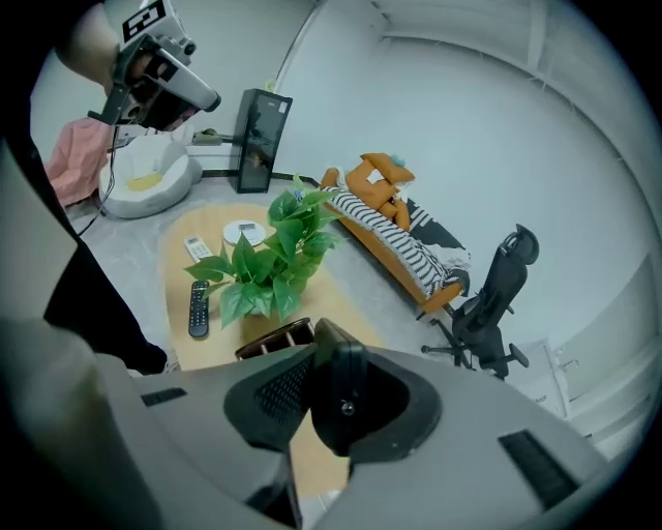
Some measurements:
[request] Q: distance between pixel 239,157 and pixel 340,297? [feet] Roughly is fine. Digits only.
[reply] 6
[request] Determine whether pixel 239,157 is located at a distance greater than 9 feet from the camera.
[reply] No
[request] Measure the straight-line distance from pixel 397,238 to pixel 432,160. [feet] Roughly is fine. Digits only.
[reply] 3
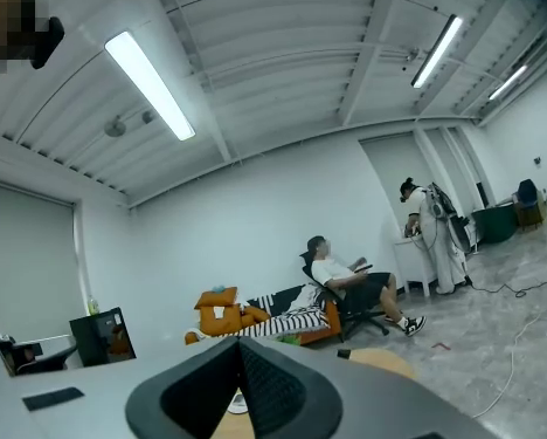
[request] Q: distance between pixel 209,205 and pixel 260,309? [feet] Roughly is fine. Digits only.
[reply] 6
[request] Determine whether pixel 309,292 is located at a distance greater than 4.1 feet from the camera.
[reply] Yes
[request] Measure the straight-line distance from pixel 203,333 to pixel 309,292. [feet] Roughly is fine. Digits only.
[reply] 4
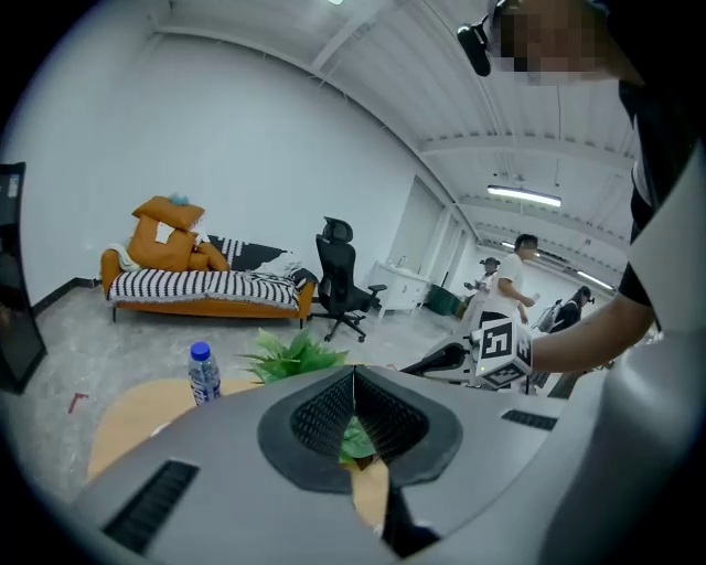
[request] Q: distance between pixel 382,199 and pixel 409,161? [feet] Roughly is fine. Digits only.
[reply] 3
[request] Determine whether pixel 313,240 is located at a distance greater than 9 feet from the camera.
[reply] No
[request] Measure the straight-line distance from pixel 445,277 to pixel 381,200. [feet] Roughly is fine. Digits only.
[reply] 12
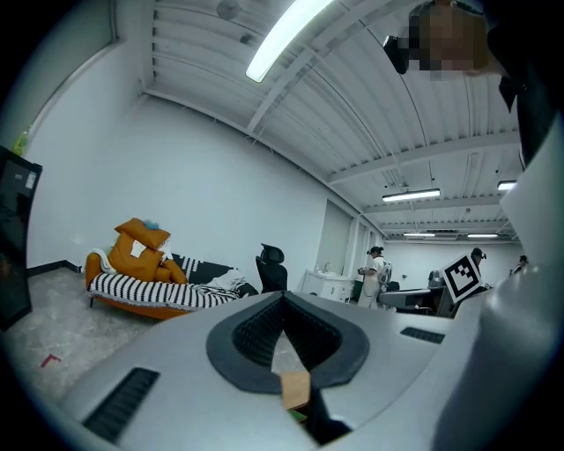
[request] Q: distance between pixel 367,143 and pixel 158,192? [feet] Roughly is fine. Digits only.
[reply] 10
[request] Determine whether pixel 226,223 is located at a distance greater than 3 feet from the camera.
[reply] Yes
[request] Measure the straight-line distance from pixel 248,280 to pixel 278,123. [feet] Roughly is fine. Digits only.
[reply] 8
